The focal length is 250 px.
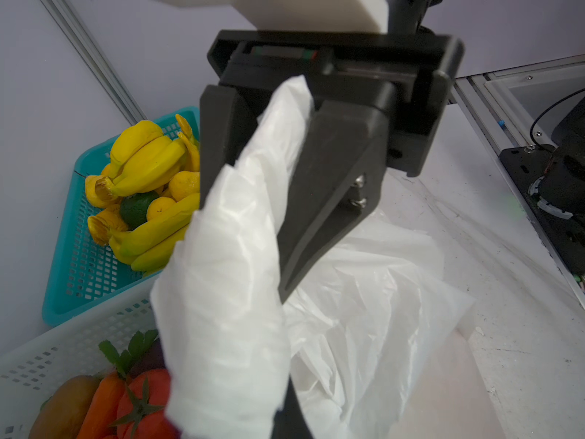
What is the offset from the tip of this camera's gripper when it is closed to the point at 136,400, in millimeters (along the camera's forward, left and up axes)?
(154, 156, -130)

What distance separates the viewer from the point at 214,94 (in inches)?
3.85

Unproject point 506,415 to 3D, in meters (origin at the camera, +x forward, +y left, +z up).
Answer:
(0.271, -0.211, -0.182)

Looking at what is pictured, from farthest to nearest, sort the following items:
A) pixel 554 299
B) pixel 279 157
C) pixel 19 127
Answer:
pixel 19 127
pixel 554 299
pixel 279 157

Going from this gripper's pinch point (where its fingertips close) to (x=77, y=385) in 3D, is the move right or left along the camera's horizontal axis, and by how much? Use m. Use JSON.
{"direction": "left", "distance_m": 0.254}

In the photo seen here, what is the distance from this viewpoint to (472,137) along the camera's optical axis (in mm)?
473

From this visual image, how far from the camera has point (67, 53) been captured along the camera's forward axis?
1.433ft

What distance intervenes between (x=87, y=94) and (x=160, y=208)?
0.335m

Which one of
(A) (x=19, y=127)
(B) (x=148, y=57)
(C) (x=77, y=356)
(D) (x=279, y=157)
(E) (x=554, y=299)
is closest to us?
(D) (x=279, y=157)

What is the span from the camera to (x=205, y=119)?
0.099 m

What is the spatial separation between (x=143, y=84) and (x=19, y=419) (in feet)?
1.933

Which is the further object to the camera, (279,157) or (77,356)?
(77,356)

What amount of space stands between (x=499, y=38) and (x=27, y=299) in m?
0.935

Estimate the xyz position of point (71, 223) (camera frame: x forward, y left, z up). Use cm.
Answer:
(36.0, 35.6, -0.6)

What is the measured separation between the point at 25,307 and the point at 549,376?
2.234 feet

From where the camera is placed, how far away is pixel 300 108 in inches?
3.16

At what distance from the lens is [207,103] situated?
0.324ft

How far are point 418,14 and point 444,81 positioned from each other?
57mm

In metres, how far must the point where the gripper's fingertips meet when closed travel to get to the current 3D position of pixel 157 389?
0.243

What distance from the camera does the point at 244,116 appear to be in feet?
0.336

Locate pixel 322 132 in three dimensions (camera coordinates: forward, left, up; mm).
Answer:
(78, -9, 25)

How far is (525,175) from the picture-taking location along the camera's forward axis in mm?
411

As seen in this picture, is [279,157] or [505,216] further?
[505,216]

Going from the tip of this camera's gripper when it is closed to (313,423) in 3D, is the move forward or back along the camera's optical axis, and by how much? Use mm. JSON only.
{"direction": "forward", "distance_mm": 34}

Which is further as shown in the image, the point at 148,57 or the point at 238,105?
the point at 148,57

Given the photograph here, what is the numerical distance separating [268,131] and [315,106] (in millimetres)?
22

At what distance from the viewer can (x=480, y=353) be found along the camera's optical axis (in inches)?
11.85
